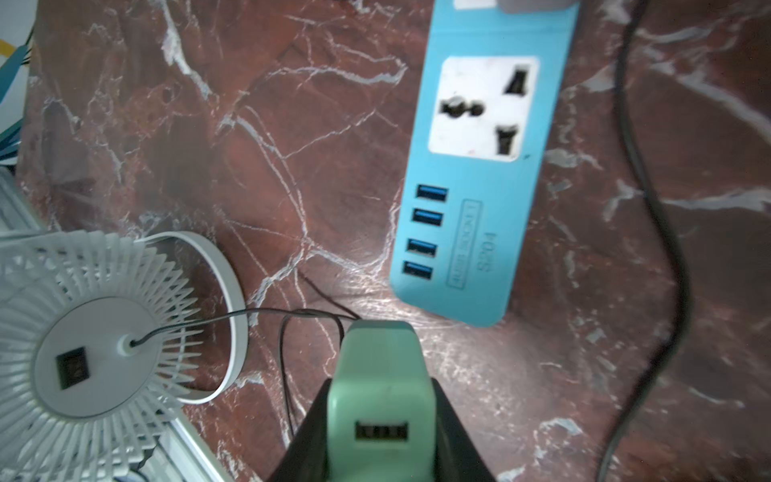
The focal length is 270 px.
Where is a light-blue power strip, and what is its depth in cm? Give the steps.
Position in the image: (467, 198)
Edges: (412, 137), (539, 168)
Span in the image = sqrt((539 - 412)**2 + (168 - 137)**2) = 131 px
Physical span ~ 4.9 cm
Distance = focal length * physical span / span in the image = 270 * 4.9 / 131 = 10.1 cm
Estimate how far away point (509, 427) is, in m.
0.136
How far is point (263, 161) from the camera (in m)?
0.183
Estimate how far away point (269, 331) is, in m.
0.194
